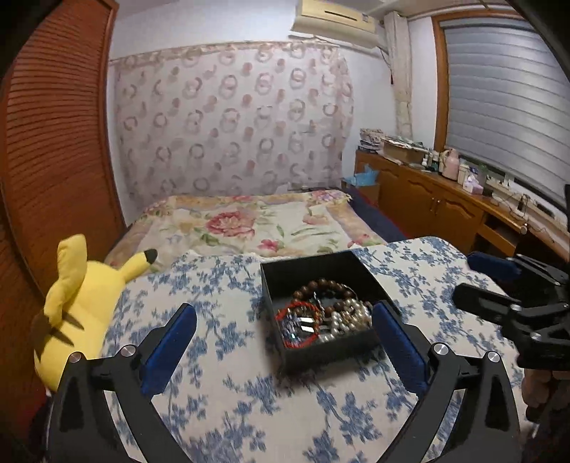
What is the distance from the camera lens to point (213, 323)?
0.831 feet

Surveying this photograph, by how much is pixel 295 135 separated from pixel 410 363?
2.12 meters

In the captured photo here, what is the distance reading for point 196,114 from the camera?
1.59m

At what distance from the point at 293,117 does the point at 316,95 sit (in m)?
0.33

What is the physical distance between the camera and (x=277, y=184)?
212.2 centimetres

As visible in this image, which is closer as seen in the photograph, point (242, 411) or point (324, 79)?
point (242, 411)

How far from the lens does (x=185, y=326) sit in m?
0.09

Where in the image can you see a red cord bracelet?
(295,322)

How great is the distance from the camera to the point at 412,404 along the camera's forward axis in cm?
15.3

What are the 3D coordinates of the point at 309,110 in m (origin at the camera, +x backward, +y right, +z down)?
(-1.791, 0.229, -1.245)

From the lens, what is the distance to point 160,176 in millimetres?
1761

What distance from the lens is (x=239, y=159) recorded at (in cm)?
190.4

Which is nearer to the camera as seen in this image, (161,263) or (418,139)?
(161,263)

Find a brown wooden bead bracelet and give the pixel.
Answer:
[326, 286]

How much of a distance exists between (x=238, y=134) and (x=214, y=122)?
0.26 meters

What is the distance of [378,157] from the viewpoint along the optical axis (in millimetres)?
1788

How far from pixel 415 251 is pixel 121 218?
53.91 inches

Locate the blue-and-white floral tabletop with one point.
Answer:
(249, 402)

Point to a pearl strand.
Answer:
(347, 316)

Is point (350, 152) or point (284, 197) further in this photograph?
point (350, 152)

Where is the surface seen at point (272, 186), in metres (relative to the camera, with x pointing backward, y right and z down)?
(-2.119, -0.119, -0.559)
